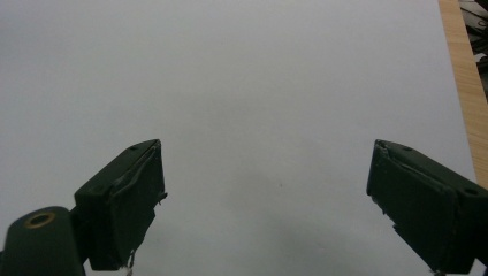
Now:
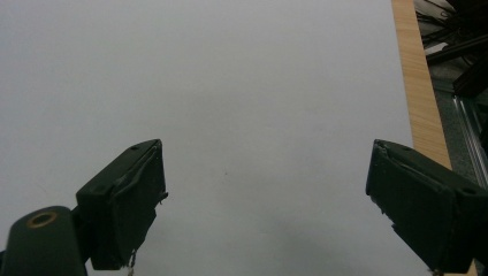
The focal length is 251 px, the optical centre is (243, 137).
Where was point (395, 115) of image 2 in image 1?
[451, 133]
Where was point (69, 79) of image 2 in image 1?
[127, 86]
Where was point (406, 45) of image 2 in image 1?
[457, 59]
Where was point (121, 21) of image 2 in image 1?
[172, 30]
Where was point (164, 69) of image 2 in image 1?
[215, 78]
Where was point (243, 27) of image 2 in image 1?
[290, 38]
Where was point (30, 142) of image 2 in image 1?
[94, 144]
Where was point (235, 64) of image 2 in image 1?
[284, 76]
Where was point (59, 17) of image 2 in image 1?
[116, 26]
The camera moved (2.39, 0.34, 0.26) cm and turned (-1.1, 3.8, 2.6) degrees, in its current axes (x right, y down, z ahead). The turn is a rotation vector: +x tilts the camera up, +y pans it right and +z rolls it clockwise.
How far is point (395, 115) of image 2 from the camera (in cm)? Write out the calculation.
Same point in image 1: (451, 133)
Lens distortion: small
Corrected for the turn = (451, 133) rotated by (1.1, -3.8, -2.6) degrees = (424, 120)
Shift in x = 424 - 395 = 29 px
Pixels from centre = 424 - 243 = 181 px
Depth = (focal length * move right - pixels from centre * move ahead) / shift = (251 * 2.39 - 181 * 0.26) / 29 = (599.89 - 47.06) / 29 = 552.83 / 29 = 19.1 cm
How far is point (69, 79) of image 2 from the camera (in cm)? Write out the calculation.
Same point in image 1: (127, 86)
Lens distortion: small
Corrected for the turn = (127, 86) rotated by (1.1, -3.8, -2.6) degrees = (103, 85)
Shift in x = 103 - 69 = 34 px
Pixels from centre = 103 - 243 = -140 px
Depth = (focal length * move right - pixels from centre * move ahead) / shift = (251 * 2.39 - (-140) * 0.26) / 34 = (599.89 - (-36.4)) / 34 = 636.29 / 34 = 18.7 cm
